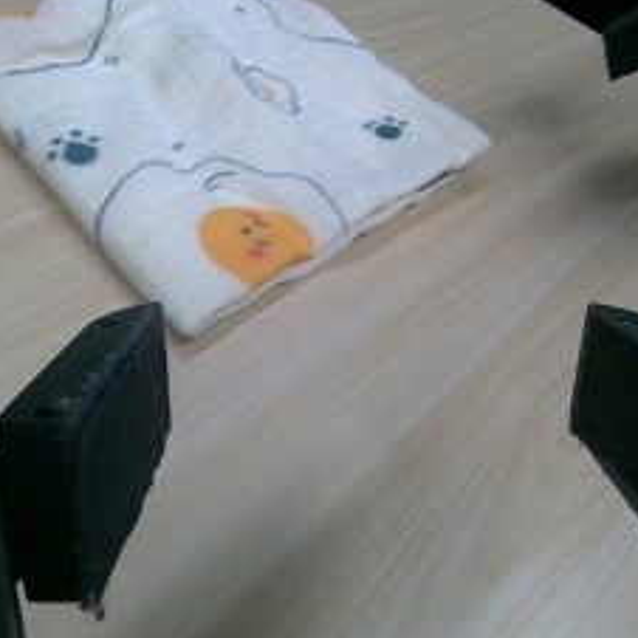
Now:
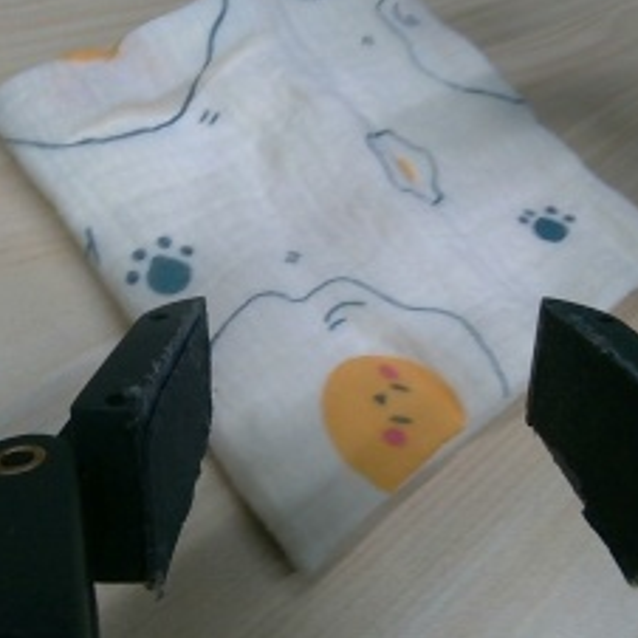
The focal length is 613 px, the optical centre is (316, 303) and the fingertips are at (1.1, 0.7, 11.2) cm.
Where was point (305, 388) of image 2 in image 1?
[187, 220]
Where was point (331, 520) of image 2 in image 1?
[206, 298]
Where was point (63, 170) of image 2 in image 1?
out of view
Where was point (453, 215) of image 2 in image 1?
[306, 120]
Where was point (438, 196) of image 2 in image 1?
[295, 108]
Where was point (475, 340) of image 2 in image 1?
[320, 192]
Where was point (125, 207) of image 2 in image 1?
[45, 113]
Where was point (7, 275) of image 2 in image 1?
out of view
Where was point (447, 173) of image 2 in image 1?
[303, 95]
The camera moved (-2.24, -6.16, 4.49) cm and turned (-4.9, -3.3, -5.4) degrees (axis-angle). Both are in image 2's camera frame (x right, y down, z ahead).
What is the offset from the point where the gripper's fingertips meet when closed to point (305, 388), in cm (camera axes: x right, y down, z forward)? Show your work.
Same point in image 1: (187, 220)
Lens distortion: small
Without the rotation = (187, 220) rotated by (4.9, 3.3, 5.4) degrees = (233, 157)
Shift in y = 157 − 388 = -231 px
Pixels from centre = 157 − 303 = -146 px
Depth = (focal length × move down − pixels from centre × move ahead) ÷ shift = (613 × (-6.16) − (-146) × 4.49) ÷ (-231) = (-3776.08 − (-655.54)) ÷ (-231) = -3120.54 ÷ (-231) = 13.5 cm
Right of the camera = (x − centre x) × depth ÷ focal length = (305 − 316) × 13.5 ÷ 613 = -0.2 cm
Down from the camera = (y − centre y) × depth ÷ focal length = (388 − 303) × 13.5 ÷ 613 = 1.9 cm
Offset = (right, down, depth) − fingertips = (-0.2, 1.9, 13.5) − (1.1, 0.7, 11.2) = (-1.3, 1.2, 2.3) cm
Between the fingers? no
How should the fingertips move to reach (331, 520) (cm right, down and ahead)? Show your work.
Same point in image 1: (206, 298)
Lens distortion: small
Without the rotation = (206, 298) rotated by (4.9, 3.3, 5.4) degrees = (245, 237)
Shift in y = 237 − 520 = -283 px
Pixels from centre = 237 − 303 = -66 px
Depth = (focal length × move down − pixels from centre × move ahead) ÷ shift = (613 × (-6.16) − (-66) × 4.49) ÷ (-283) = (-3776.08 − (-296.34)) ÷ (-283) = -3479.74 ÷ (-283) = 12.3 cm
Right of the camera = (x − centre x) × depth ÷ focal length = (331 − 316) × 12.3 ÷ 613 = 0.3 cm
Down from the camera = (y − centre y) × depth ÷ focal length = (520 − 303) × 12.3 ÷ 613 = 4.4 cm
Offset = (right, down, depth) − fingertips = (0.3, 4.4, 12.3) − (1.1, 0.7, 11.2) = (-0.8, 3.7, 1.1) cm
Between the fingers? no
